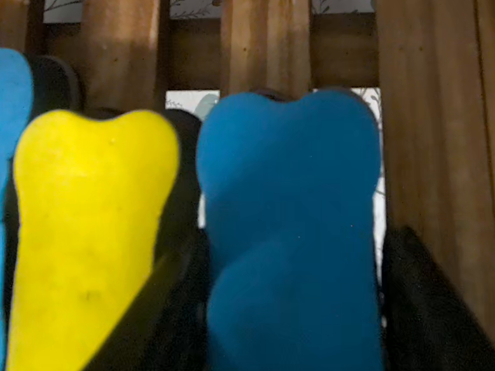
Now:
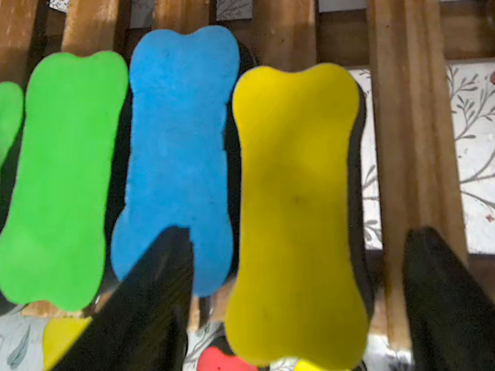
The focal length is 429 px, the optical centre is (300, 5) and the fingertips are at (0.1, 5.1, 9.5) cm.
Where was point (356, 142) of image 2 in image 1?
[181, 212]
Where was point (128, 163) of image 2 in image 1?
out of view
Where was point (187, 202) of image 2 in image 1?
out of view
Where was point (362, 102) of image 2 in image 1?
[186, 164]
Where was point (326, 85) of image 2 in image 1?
[137, 142]
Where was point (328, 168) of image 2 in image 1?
[130, 255]
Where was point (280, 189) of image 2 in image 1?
[67, 281]
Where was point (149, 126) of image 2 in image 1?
out of view
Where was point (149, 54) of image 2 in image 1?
out of view
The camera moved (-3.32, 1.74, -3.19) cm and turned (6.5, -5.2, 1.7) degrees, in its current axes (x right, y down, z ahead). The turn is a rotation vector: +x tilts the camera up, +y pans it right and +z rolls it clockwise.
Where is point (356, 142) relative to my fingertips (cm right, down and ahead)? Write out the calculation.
Same point in image 1: (181, 212)
Lens distortion: small
Without the rotation = (181, 212) rotated by (-6.5, 5.2, -1.7) degrees = (223, 274)
Shift in x = 223 - 356 = -133 px
Pixels from centre = 223 - 300 = -77 px
Depth = (focal length × move right - pixels from centre × move ahead) / shift = (429 × (-3.32) - (-77) × (-3.19)) / (-133) = (-1424.28 - 245.63) / (-133) = -1669.91 / (-133) = 12.6 cm
Right of the camera ≈ 1.6 cm
Down from the camera ≈ 3.8 cm
From the fingertips = (right, down, depth) - fingertips = (1.6, 3.8, 12.6) - (0.1, 5.1, 9.5) = (1.5, -1.3, 3.1) cm
Would the fingertips close on that exact spot? no
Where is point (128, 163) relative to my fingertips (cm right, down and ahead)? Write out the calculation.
Same point in image 1: out of view, so can't triangulate
Estimated depth ≈ 13.9 cm
Right of the camera ≈ -5.6 cm
Down from the camera ≈ 4.8 cm
From the fingertips = (right, down, depth) - fingertips = (-5.6, 4.8, 13.9) - (0.1, 5.1, 9.5) = (-5.7, -0.3, 4.4) cm
Would the fingertips close on that exact spot? no
